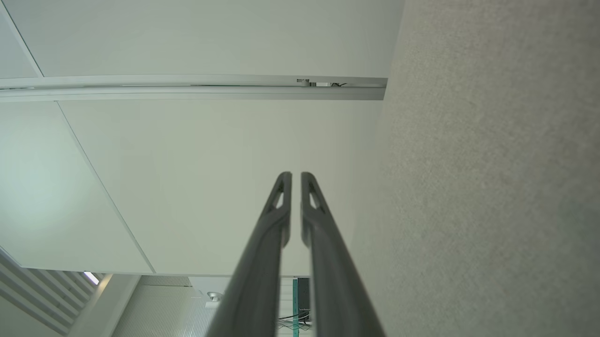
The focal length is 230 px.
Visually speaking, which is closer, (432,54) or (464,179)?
(464,179)

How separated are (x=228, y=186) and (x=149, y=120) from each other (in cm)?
33.6

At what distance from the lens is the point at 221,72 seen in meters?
0.633

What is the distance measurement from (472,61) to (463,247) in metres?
0.141

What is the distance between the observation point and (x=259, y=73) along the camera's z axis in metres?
0.632

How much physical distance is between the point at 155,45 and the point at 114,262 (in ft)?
3.714

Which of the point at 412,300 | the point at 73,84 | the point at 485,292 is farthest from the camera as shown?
the point at 73,84

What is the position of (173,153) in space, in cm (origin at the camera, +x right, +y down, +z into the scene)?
(-43.1, -4.2, 78.4)

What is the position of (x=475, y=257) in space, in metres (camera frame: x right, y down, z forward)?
(0.130, 0.067, 0.163)

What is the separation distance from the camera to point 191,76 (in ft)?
2.098

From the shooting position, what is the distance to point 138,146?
0.766m

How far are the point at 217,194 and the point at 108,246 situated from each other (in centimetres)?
68.4

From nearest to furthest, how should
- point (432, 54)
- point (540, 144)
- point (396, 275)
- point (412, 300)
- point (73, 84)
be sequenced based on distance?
point (540, 144) → point (432, 54) → point (412, 300) → point (396, 275) → point (73, 84)

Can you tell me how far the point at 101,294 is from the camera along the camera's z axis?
258.3 centimetres

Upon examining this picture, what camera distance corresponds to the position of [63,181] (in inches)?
33.39

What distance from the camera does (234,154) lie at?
784 mm

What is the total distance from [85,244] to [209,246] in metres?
0.600

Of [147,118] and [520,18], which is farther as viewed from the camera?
[147,118]

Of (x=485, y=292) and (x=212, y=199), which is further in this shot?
(x=212, y=199)

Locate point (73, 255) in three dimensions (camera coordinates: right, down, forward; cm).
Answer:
(-114.4, 45.5, 111.0)

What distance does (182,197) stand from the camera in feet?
2.945

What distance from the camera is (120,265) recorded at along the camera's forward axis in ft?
3.780

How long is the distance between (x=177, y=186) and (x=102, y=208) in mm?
369
